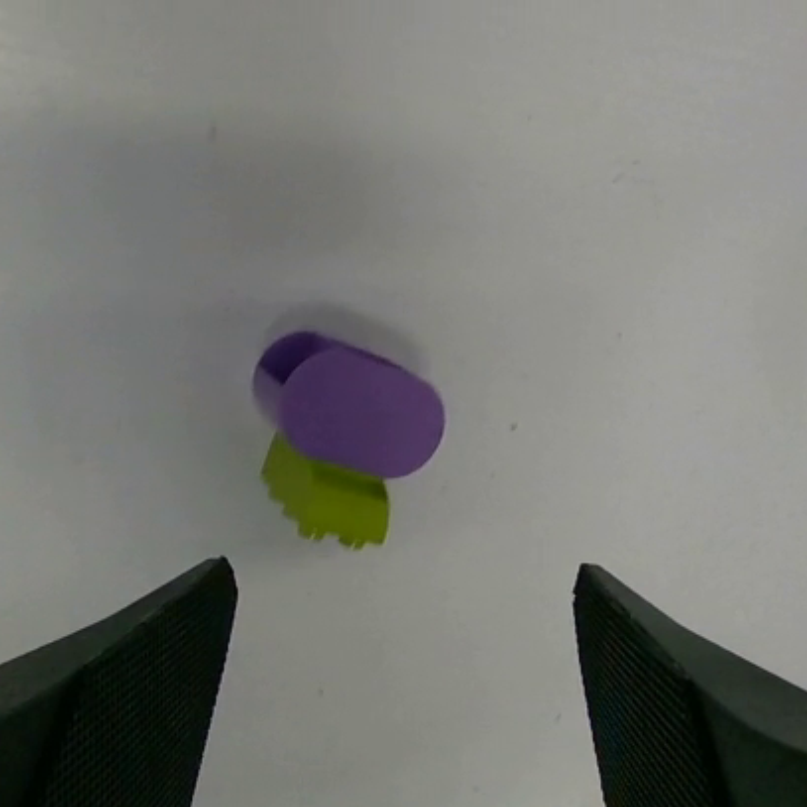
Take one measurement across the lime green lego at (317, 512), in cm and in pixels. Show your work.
Actual span ≈ 2.7 cm
Opposite edges: (306, 539), (339, 467)
Span in pixels = √((339 - 306)² + (539 - 467)²) = 79 px
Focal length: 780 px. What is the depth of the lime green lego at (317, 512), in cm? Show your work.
Depth = focal length × actual span / span in pixels = 780 × 2.7 / 79 = 26.7 cm
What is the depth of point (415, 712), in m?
0.371
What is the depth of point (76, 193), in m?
0.226
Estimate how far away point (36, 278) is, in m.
0.230
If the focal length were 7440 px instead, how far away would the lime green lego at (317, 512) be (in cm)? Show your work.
Depth = focal length × actual span / span in pixels = 7440 × 2.7 / 79 = 254.3 cm
